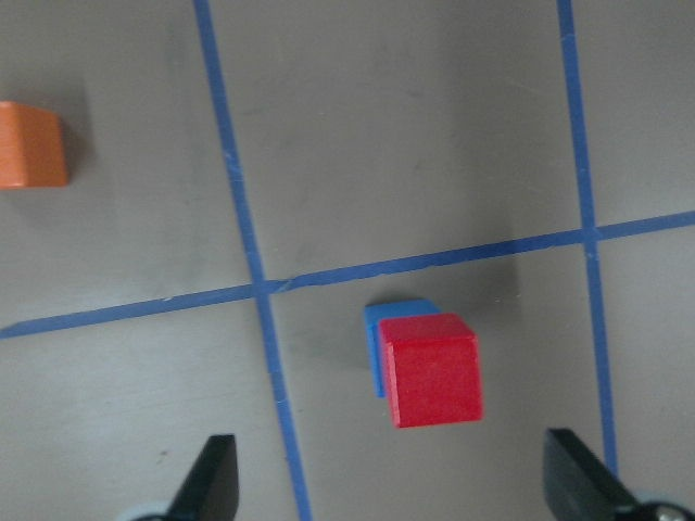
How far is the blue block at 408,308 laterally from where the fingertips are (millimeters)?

right by 27 millimeters

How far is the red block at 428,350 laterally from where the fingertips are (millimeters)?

right by 28 millimeters

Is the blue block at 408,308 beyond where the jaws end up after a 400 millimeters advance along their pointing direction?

no

